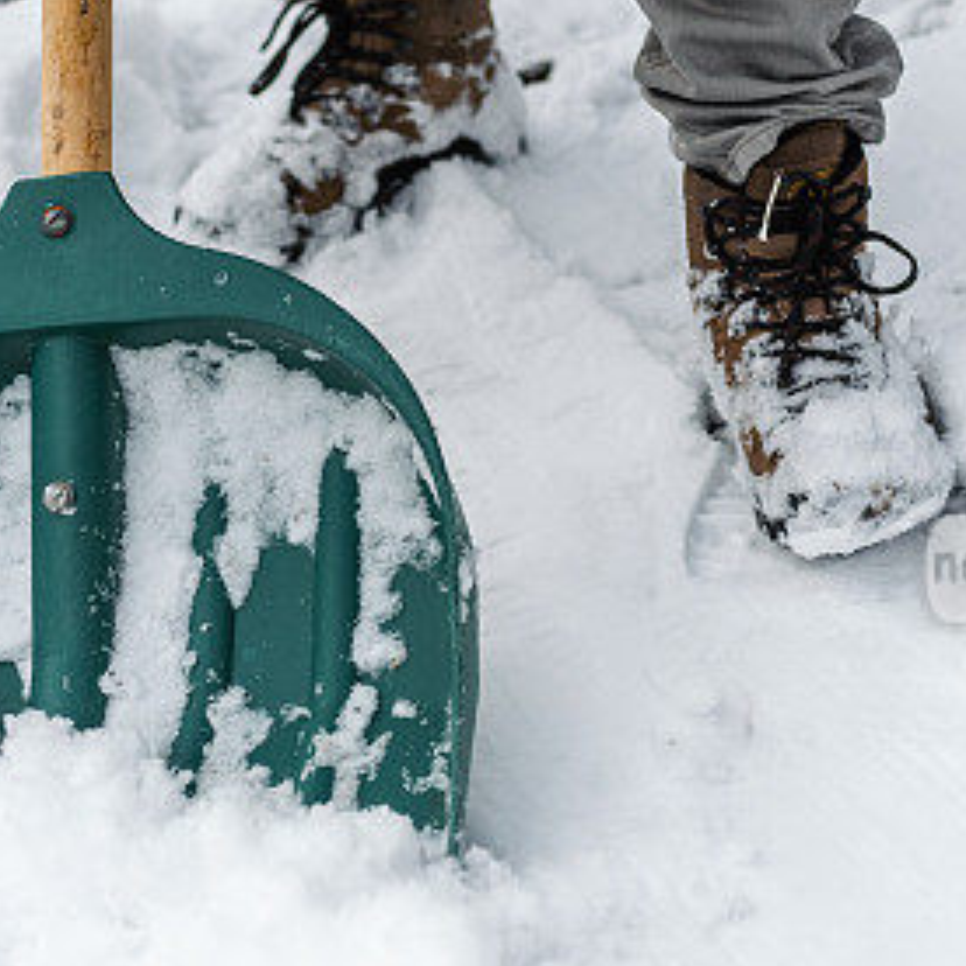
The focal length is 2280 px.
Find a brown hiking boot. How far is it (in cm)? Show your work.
Pixel: (813, 348)
Edge pixels: (764, 159), (859, 547)
Span in the image = sqrt((859 - 764)^2 + (547 - 159)^2) = 399 px
Real span ≈ 21.4 cm
Depth = focal length * real span / span in the image = 2280 * 21.4 / 399 = 122.3 cm
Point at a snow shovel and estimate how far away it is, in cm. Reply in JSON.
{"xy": [134, 460], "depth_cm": 112.5}
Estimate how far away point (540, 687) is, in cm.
115.8
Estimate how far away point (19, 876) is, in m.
1.008
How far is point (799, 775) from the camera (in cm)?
110.8
